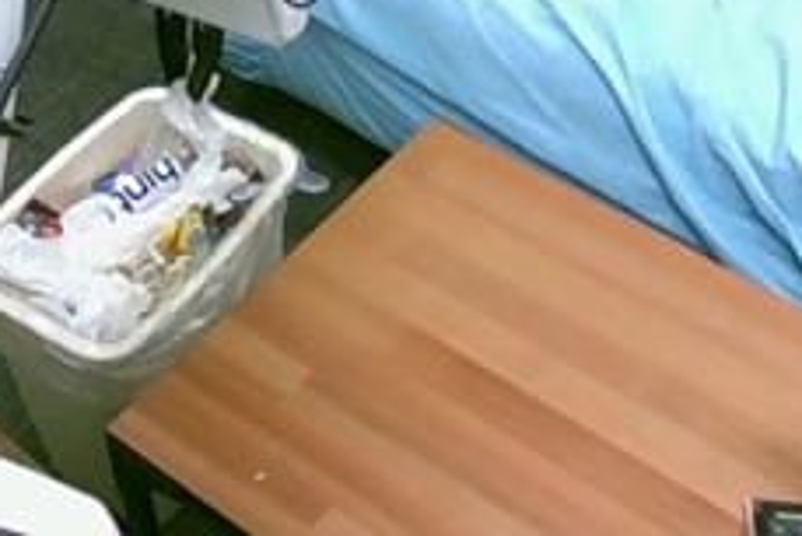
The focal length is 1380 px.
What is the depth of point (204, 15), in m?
1.128
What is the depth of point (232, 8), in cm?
110.9
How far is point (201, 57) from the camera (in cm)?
116.2
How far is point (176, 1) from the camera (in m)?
1.135
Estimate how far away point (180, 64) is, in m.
1.181
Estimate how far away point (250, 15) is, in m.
1.104
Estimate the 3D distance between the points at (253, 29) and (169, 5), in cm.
8.2
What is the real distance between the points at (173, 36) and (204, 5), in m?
0.057
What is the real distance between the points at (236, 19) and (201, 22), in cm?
4.3
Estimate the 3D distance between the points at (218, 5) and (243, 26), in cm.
2.6
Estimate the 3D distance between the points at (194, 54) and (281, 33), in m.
0.102
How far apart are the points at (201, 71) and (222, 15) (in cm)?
7.0
